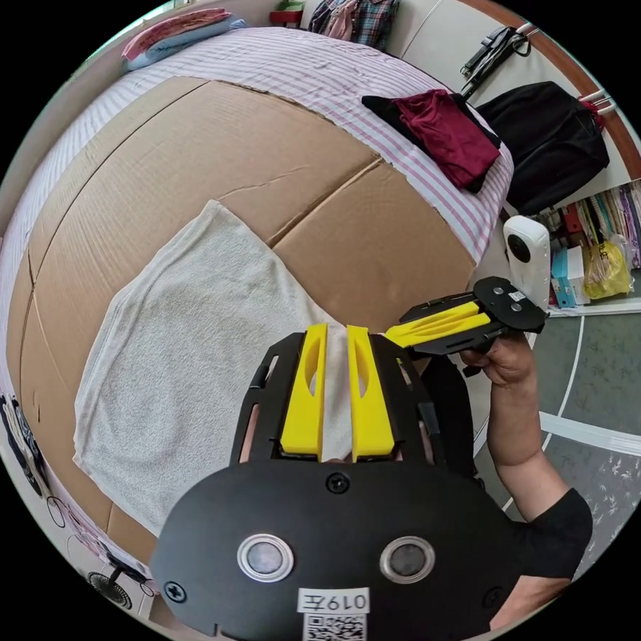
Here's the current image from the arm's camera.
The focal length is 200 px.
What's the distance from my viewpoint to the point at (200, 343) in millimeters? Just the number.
250
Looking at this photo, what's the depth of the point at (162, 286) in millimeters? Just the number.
239
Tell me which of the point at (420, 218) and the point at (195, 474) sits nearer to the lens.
point at (195, 474)
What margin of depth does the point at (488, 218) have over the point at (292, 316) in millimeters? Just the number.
120
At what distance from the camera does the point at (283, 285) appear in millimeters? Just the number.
274
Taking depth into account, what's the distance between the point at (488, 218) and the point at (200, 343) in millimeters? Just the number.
717
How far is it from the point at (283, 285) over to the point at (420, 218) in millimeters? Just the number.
293
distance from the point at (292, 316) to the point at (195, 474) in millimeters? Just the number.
292
